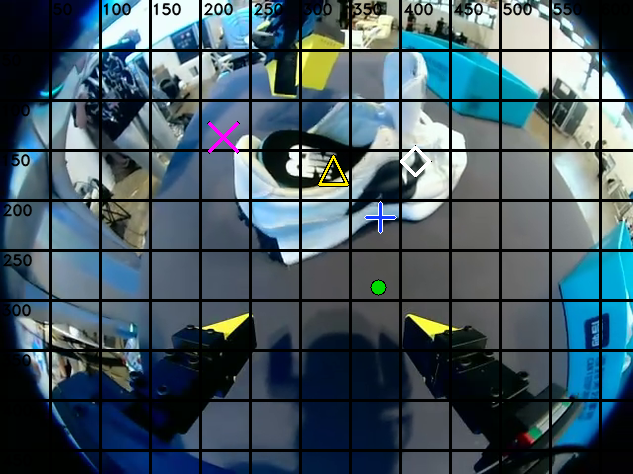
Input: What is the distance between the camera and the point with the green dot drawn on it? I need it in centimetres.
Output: approx. 20.1 centimeters
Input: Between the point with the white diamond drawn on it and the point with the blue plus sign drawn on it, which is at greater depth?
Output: the point with the blue plus sign drawn on it
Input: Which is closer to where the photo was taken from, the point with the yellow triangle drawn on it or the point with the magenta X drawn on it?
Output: the point with the yellow triangle drawn on it
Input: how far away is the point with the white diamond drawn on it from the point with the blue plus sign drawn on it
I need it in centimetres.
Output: approx. 7.2 centimeters
